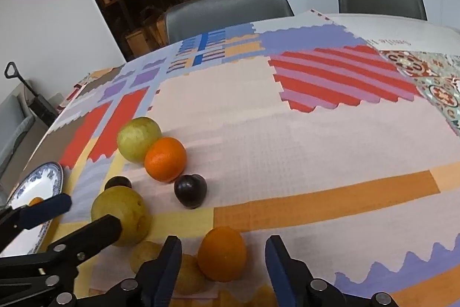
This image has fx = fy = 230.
1. Would a person facing the camera need to reach to their right to get the green fruit at (138, 134)?
[A] no
[B] yes
[B] yes
2. If a laser dot intended for the orange at (222, 251) fell on the green fruit at (138, 134), would the dot be off to the left or right of where it should be?
[A] right
[B] left
[B] left
3. Sweeping upward from the bottom border of the picture, would the orange at (222, 251) be reached after the green fruit at (138, 134)?
[A] yes
[B] no
[B] no
4. In pixel coordinates with the origin at the top-left and y increasing downward, which has the smaller y value: the green fruit at (138, 134) or the orange at (222, 251)?
[A] the green fruit
[B] the orange
[A] the green fruit
